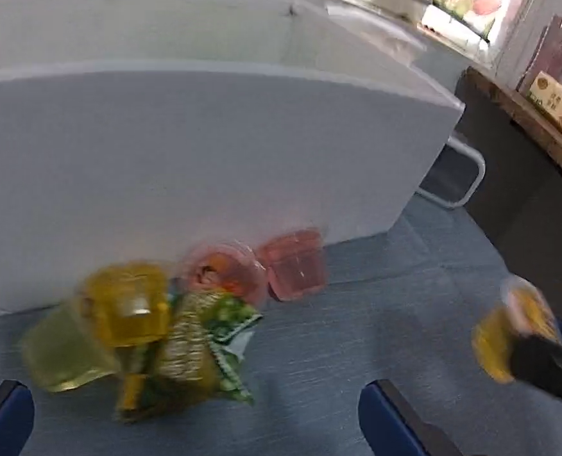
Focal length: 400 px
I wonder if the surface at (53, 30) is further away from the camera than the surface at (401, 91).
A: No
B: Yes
B

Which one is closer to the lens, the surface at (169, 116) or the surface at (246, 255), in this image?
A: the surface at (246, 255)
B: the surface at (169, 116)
B

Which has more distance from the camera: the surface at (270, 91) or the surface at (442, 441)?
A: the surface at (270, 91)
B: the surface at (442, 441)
A

